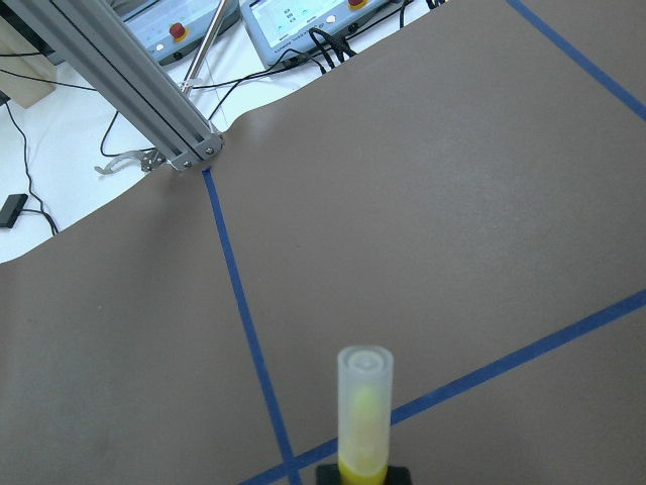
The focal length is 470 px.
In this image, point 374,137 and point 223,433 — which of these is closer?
point 223,433

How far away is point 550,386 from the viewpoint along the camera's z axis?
326 millimetres

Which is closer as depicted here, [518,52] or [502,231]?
[502,231]

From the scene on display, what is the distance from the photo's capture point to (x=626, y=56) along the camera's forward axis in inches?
16.90

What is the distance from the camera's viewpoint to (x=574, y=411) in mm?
313

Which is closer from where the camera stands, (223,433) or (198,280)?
(223,433)

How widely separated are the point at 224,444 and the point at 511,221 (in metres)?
0.315

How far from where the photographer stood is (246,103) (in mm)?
727

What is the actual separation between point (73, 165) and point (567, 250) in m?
0.832

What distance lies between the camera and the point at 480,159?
44.1cm

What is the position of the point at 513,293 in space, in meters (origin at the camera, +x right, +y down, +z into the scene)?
(0.150, 0.042, 0.368)

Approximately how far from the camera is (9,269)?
690mm

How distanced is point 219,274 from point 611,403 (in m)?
0.372

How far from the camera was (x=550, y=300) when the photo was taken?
35.4 centimetres

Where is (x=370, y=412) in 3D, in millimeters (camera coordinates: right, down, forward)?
(14, 51, 138)

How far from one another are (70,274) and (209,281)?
24.1 cm

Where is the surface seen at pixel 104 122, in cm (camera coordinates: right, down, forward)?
(-41.7, -22.5, 88.7)

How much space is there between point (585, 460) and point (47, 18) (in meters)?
0.529

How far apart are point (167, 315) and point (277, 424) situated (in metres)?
0.191

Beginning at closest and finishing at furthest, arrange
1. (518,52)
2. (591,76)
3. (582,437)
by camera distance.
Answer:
(582,437), (591,76), (518,52)

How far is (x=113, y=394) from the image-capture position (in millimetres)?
488

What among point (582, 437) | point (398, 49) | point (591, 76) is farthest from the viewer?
point (398, 49)

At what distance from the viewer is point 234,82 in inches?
30.13
